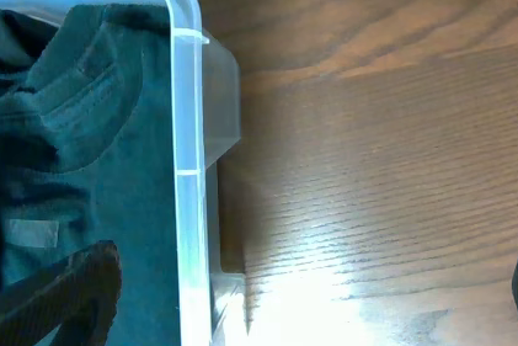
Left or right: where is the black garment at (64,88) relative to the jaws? Left, no doubt.
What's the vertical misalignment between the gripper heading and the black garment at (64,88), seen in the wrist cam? You need 0.012 m up.
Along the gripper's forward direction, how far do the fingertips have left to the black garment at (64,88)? I'd say 0.103 m.
